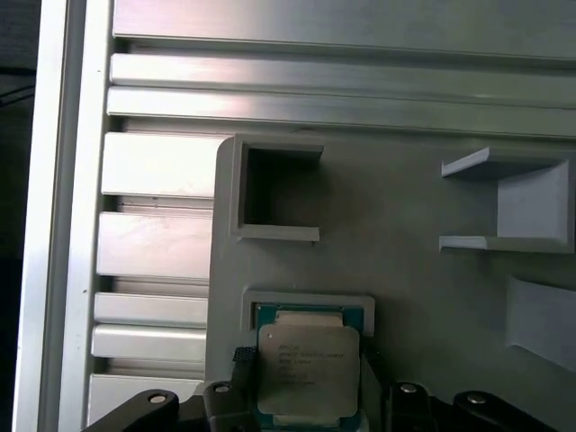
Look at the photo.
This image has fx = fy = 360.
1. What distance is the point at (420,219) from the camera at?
16.9cm.
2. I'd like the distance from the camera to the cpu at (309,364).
14.8cm.
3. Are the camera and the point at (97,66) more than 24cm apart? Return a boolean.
False
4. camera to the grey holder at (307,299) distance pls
15.8cm.
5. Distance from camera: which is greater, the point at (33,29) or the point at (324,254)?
The point at (33,29).
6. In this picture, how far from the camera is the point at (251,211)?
15.3cm.
